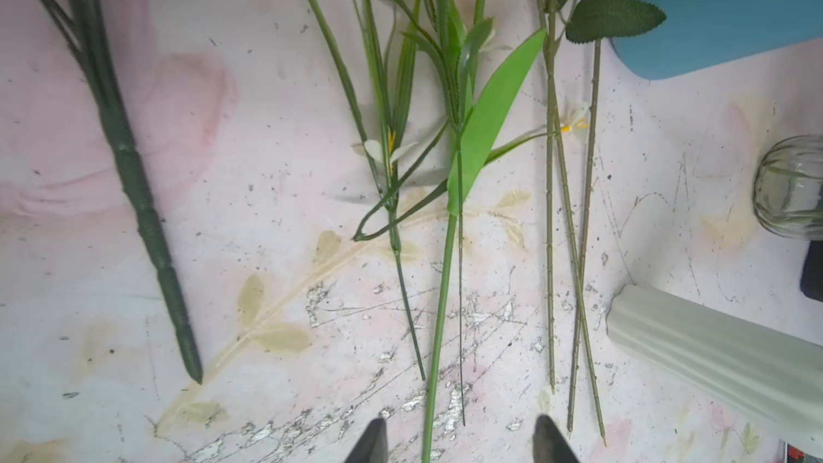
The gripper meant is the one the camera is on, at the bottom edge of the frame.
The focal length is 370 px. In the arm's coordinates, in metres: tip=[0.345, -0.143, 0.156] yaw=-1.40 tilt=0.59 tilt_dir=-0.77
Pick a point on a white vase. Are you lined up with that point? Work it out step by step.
White vase: at (795, 386)
Going straight down, the gripper lands at: (349, 292)
Offset right in the picture ≈ 0.217 m
Offset up in the picture ≈ -0.048 m
Picture right, in the arm's axes = (cos(yaw), sin(yaw)) = (cos(-1.40), sin(-1.40)) = (0.170, -0.985)
Picture up, in the arm's axes = (-sin(yaw), cos(yaw)) = (0.985, 0.170)
Move = offset right · picture right + offset up · picture up = 0.217 · (0.170, -0.985) + (-0.048) · (0.985, 0.170) = (-0.010, -0.222) m
New position = tip + move = (0.345, -0.143) + (-0.010, -0.222) = (0.335, -0.365) m
Length of the move = √((-0.010)² + (-0.222)²) = 0.222 m
Lined up (within 0.02 m)? 0.222 ≥ 0.02, so no
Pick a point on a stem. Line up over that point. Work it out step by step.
Stem: at (452, 219)
Going straight down, the gripper lands at: (349, 292)
Offset right in the picture ≈ 0.059 m
Offset up in the picture ≈ 0.038 m
Picture right, in the arm's axes = (cos(yaw), sin(yaw)) = (cos(-1.40), sin(-1.40)) = (0.170, -0.985)
Picture up, in the arm's axes = (-sin(yaw), cos(yaw)) = (0.985, 0.170)
Move = offset right · picture right + offset up · picture up = 0.059 · (0.170, -0.985) + 0.038 · (0.985, 0.170) = (0.047, -0.052) m
New position = tip + move = (0.345, -0.143) + (0.047, -0.052) = (0.392, -0.195) m
Length of the move = √(0.047² + (-0.052)²) = 0.070 m
Lined up already (within 0.02 m)? 0.070 ≥ 0.02, so no
